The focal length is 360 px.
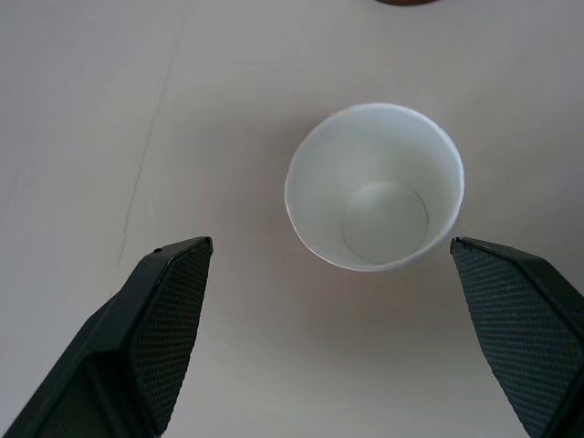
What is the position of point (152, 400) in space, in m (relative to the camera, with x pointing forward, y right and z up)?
(0.065, -0.025, -0.032)

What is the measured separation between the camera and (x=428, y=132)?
0.147m

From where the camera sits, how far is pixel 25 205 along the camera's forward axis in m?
0.334

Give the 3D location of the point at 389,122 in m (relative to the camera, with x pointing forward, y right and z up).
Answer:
(0.156, 0.043, 0.044)

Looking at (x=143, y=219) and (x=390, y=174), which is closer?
(x=390, y=174)

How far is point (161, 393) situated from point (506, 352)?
0.237 ft

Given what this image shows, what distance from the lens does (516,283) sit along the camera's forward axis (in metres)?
0.073

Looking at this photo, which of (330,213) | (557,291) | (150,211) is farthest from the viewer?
(150,211)

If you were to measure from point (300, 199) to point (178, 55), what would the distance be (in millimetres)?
221

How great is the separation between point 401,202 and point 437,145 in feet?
0.201

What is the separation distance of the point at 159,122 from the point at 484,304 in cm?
28.8

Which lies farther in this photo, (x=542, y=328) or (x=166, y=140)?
(x=166, y=140)

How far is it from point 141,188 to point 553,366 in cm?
29.3

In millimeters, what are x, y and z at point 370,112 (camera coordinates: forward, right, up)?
(152, 34, 47)

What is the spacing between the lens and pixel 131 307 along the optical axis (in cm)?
6.2

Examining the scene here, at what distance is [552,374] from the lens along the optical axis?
64 mm

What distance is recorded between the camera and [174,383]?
7.5 centimetres

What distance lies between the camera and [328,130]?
159 millimetres

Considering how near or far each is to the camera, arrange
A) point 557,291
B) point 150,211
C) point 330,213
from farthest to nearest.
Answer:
point 150,211 → point 330,213 → point 557,291

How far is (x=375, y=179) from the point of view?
0.681ft

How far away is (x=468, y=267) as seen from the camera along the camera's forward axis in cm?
9.5

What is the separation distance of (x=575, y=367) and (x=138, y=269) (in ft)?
0.265

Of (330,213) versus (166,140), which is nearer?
(330,213)
